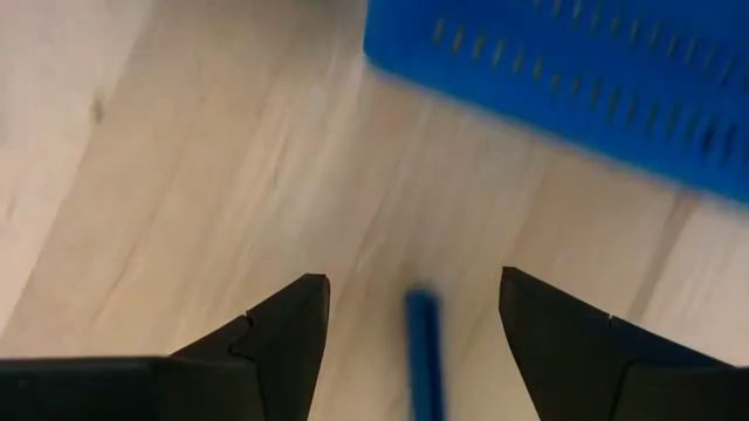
Do you have the dark blue stick in sight? Write 1 for yes and 0 for no.
=> 1
